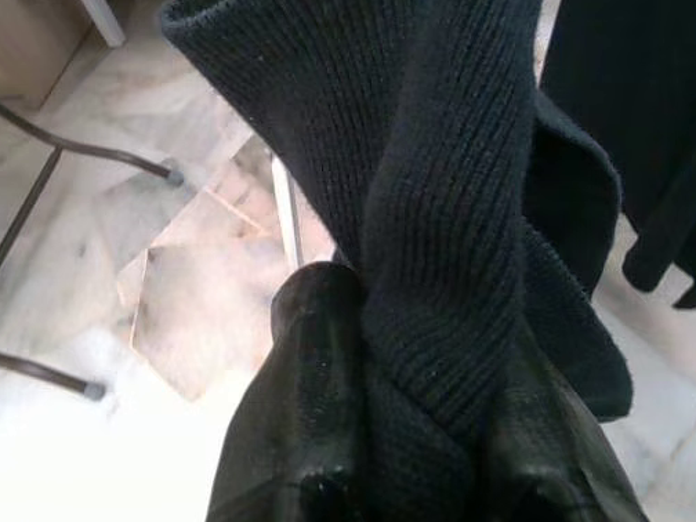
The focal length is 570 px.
Tell me the distance between the camera and the spot at pixel column 223, row 177. Roughly 113.0cm.
Tell me the distance between the camera and the spot at pixel column 112, row 238. Roughly 108.5cm.
Tell me the distance between the camera and the spot at pixel column 383, row 40. Roughly 7.0cm.
Tell me the distance between the camera and the spot at pixel column 347, row 133. Roughly 7.7cm.
Tell me the distance between the camera and the spot at pixel column 283, row 308. Roughly 7.6cm.
Tell me the distance between the camera and the spot at pixel column 79, row 442. Roughly 86.7cm.
camera to the spot at pixel column 188, row 426 distance pls Depth: 85.5cm.
